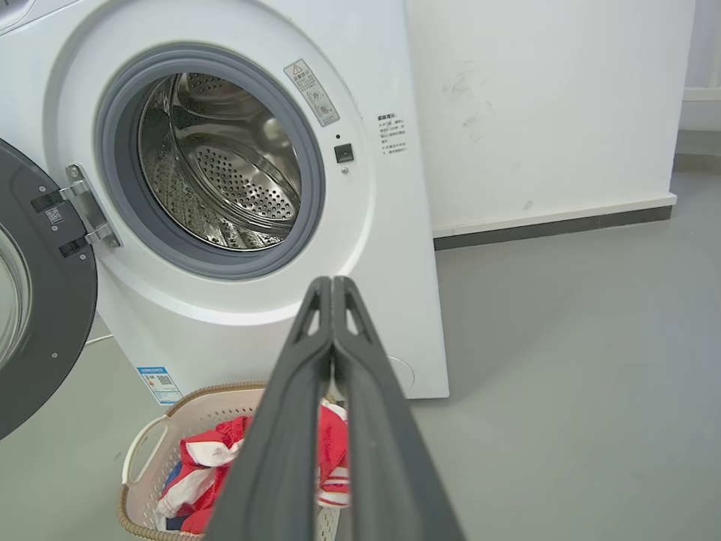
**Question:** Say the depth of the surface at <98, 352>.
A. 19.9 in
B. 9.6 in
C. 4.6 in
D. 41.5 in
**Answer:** D. 41.5 in

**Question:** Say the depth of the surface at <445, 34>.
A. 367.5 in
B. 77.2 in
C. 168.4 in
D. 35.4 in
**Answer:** D. 35.4 in

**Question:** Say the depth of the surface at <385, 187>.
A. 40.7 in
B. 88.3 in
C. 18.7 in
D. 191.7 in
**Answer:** C. 18.7 in

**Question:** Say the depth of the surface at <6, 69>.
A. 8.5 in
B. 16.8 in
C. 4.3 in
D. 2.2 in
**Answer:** B. 16.8 in

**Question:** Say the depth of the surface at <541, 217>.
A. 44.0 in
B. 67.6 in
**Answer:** A. 44.0 in

